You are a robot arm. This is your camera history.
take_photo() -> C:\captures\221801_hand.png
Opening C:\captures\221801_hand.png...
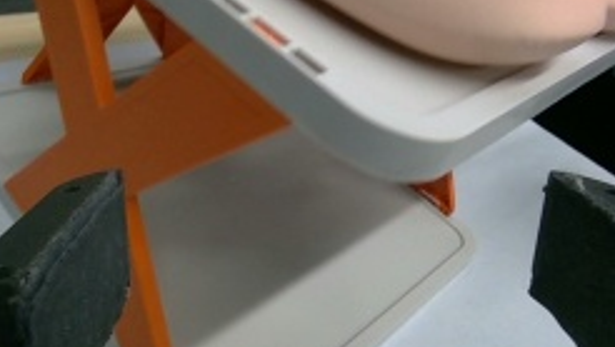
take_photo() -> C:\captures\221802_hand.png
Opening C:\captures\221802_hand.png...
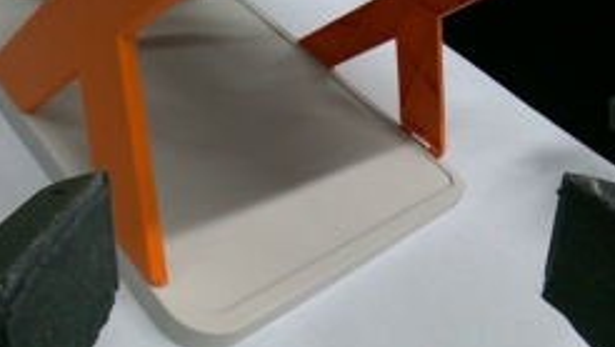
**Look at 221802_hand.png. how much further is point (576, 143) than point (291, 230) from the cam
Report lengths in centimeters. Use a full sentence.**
The distance from the camera to point (576, 143) exceeds that to point (291, 230) by 29.0 centimetres.

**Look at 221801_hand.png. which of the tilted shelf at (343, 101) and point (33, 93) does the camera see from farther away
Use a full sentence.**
When the tilted shelf at (343, 101) and point (33, 93) are compared by camera distance, the farther is point (33, 93).

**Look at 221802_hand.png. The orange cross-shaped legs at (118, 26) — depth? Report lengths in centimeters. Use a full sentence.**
Seen from the camera, the orange cross-shaped legs at (118, 26) lies at a depth of 17.7 centimetres.

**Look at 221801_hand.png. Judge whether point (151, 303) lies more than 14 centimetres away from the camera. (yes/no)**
yes

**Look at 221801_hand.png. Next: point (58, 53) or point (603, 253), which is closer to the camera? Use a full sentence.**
Between point (58, 53) and point (603, 253), the one that comes first in depth is point (603, 253).

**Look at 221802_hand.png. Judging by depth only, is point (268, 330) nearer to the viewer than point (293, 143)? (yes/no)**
yes

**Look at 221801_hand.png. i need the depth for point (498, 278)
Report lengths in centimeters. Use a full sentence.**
Along the camera's viewing axis, point (498, 278) is 36.5 centimetres out.

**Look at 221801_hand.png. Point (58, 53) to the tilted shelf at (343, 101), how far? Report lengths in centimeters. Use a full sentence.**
The 3D distance between point (58, 53) and the tilted shelf at (343, 101) comes to 12.4 centimetres.

